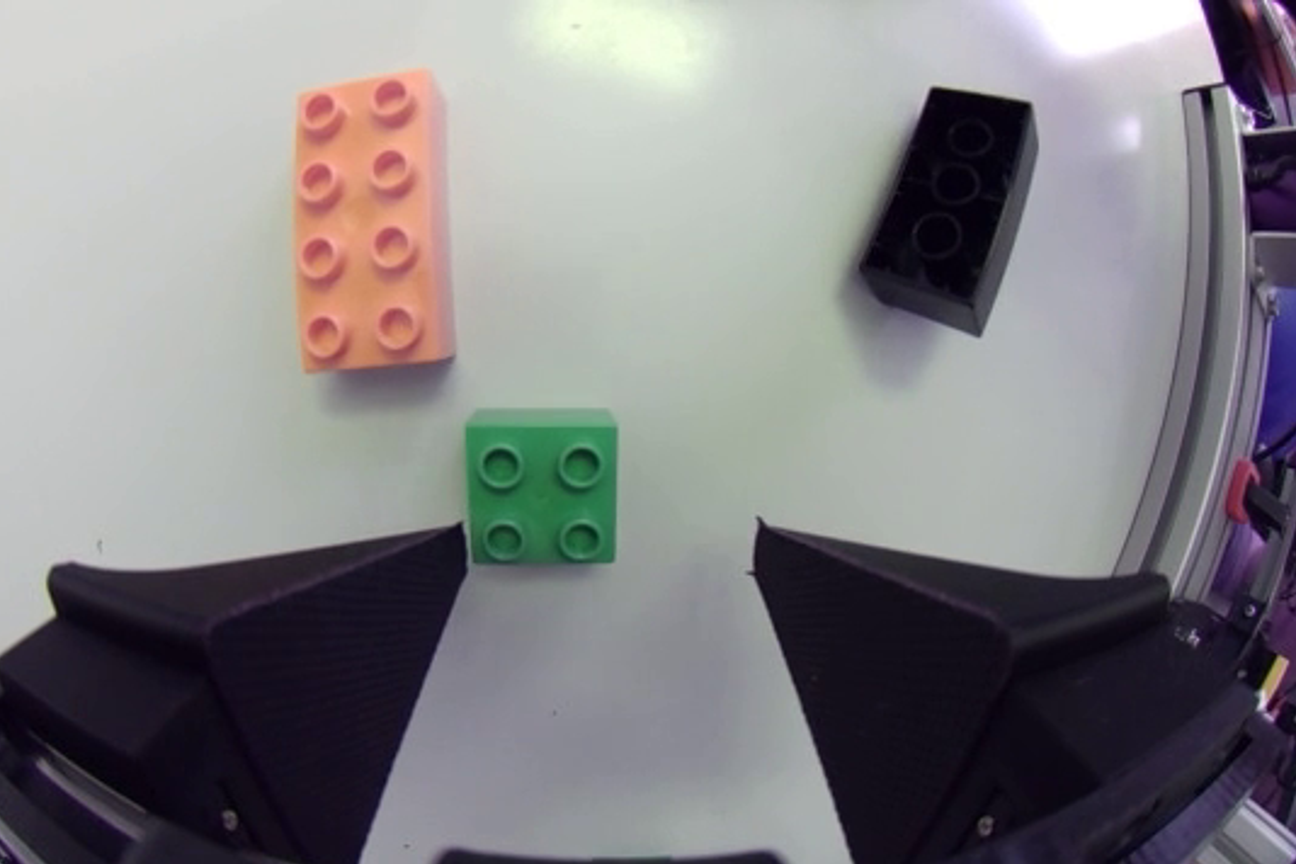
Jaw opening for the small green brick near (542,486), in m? 0.031 m.
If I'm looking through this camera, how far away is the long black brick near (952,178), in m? 0.110 m.
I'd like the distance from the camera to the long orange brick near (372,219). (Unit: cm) 10.1 cm.
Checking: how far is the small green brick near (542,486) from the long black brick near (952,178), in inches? 4.8 in.
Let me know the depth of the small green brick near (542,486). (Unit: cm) 11.2 cm.
